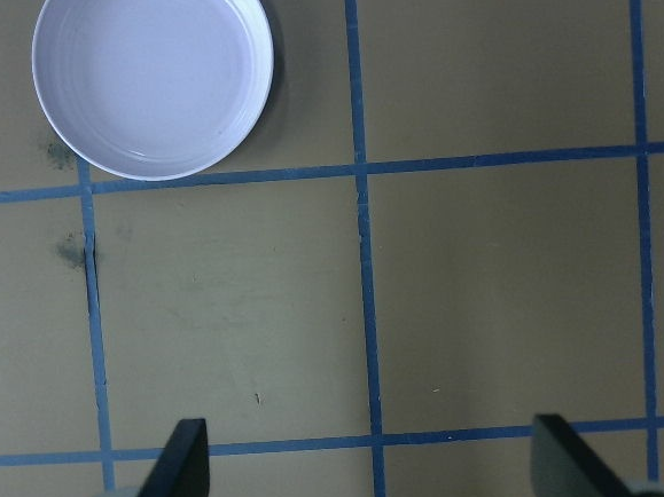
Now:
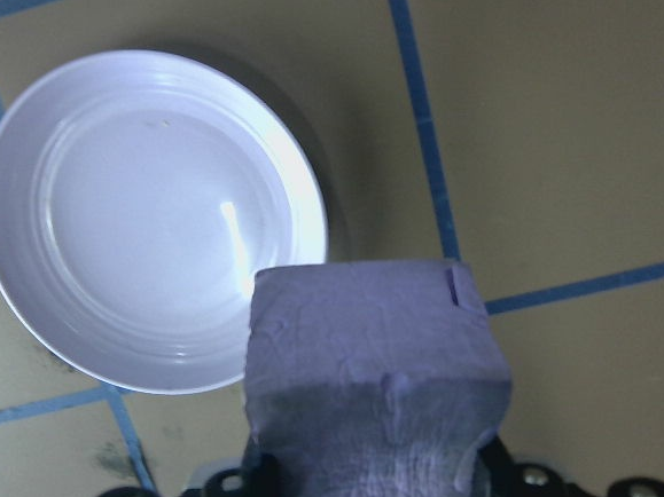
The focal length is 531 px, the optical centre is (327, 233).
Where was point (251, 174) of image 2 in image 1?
[229, 39]
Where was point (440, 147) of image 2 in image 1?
[360, 45]
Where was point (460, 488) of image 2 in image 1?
on the gripper
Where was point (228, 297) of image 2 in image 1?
[193, 125]
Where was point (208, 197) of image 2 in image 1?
[195, 50]
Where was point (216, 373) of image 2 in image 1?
[171, 172]
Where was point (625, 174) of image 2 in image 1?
[481, 86]
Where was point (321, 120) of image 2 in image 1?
[283, 14]
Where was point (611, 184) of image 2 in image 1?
[471, 92]
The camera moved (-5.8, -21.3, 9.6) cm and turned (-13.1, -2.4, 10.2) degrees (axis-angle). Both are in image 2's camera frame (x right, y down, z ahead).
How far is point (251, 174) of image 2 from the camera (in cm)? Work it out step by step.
Same point in image 1: (229, 39)
Lens distortion: small
Corrected for the turn = (229, 39) rotated by (13.1, 2.4, -10.2) degrees = (194, -89)
Parallax in y = -89 - 174 = -263 px
Pixels from centre = -89 - 233 = -322 px
Depth = (focal length * move down - pixels from centre * move ahead) / parallax = (531 * (-21.3) - (-322) * 9.6) / (-263) = (-11310.3 - (-3091.2)) / (-263) = -8219.1 / (-263) = 31.3 cm
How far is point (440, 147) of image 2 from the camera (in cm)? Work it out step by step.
Same point in image 1: (360, 45)
Lens distortion: small
Corrected for the turn = (360, 45) rotated by (13.1, 2.4, -10.2) degrees = (338, -112)
Parallax in y = -112 - 147 = -259 px
Pixels from centre = -112 - 233 = -345 px
Depth = (focal length * move down - pixels from centre * move ahead) / parallax = (531 * (-21.3) - (-345) * 9.6) / (-259) = (-11310.3 - (-3312)) / (-259) = -7998.3 / (-259) = 30.9 cm
